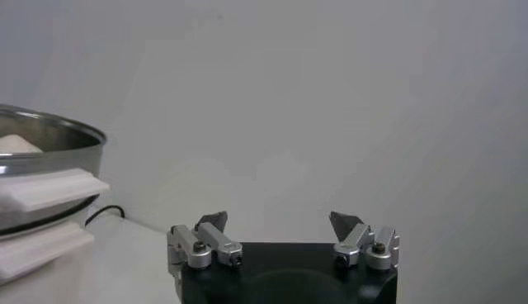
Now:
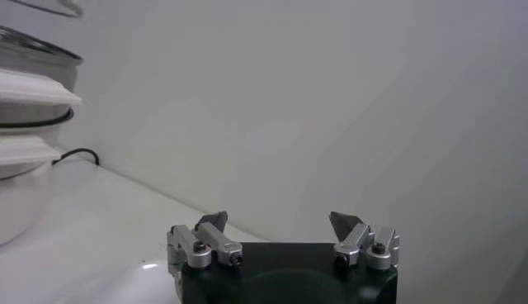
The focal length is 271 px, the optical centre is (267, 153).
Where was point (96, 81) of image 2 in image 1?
[118, 139]
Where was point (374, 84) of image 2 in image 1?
[383, 121]
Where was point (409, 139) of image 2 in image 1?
[426, 171]
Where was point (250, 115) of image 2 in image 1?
[264, 160]
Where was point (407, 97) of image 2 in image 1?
[419, 131]
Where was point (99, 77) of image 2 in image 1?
[120, 135]
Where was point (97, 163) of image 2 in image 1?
[123, 217]
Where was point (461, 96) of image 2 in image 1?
[475, 124]
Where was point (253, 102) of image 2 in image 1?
[266, 148]
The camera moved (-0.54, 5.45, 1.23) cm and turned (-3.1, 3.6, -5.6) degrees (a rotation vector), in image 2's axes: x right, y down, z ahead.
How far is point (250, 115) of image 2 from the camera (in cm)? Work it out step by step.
Match in image 1: (264, 160)
Lens distortion: small
Without the rotation = (264, 160) rotated by (3.1, -3.6, 5.6) degrees = (247, 144)
Parallax in y = 144 - 115 = 29 px
Pixels from centre = 144 - 153 = -9 px
Depth = (focal length * move down - pixels from centre * move ahead) / parallax = (271 * 5.45 - (-9) * 1.23) / 29 = (1476.95 - (-11.07)) / 29 = 1488.02 / 29 = 51.3 cm
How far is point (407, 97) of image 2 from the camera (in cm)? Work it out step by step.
Match in image 1: (419, 131)
Lens distortion: small
Without the rotation = (419, 131) rotated by (3.1, -3.6, 5.6) degrees = (400, 131)
Parallax in y = 131 - 97 = 34 px
Pixels from centre = 131 - 153 = -22 px
Depth = (focal length * move down - pixels from centre * move ahead) / parallax = (271 * 5.45 - (-22) * 1.23) / 34 = (1476.95 - (-27.06)) / 34 = 1504.01 / 34 = 44.2 cm
